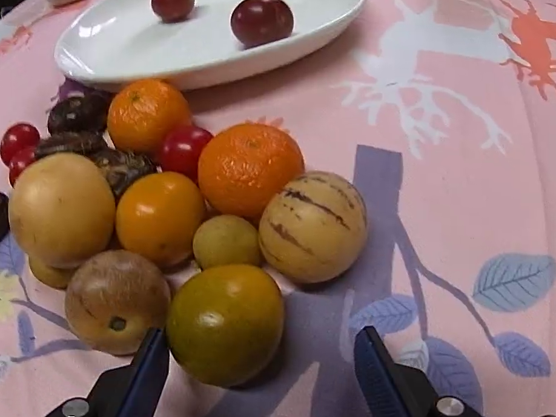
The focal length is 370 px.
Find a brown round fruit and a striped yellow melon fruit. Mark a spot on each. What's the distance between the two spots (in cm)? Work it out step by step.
Brown round fruit: at (119, 297), depth ≈ 11.8 cm
Striped yellow melon fruit: at (314, 225), depth ≈ 12.0 cm
Offset in the image plane ≈ 6.9 cm
Depth offset = 12.0 - 11.8 = 0.2 cm
Distance = √(offset in the image plane² + depth offset²) = √(6.9² + 0.2²) = 6.9 cm
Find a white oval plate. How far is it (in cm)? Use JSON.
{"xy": [115, 45], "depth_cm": 27.8}
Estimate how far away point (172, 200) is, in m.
0.140
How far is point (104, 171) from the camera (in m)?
0.164
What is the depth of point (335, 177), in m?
0.130
